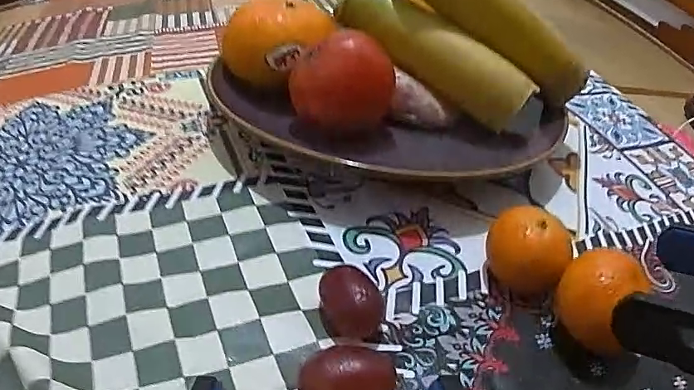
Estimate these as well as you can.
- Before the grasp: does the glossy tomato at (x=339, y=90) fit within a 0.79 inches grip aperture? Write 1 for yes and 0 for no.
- 0
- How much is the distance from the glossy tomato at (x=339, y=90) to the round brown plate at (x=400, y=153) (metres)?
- 0.043 metres
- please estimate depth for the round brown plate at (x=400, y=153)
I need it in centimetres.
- 23.3 centimetres
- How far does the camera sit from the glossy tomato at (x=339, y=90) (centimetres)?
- 21.0 centimetres
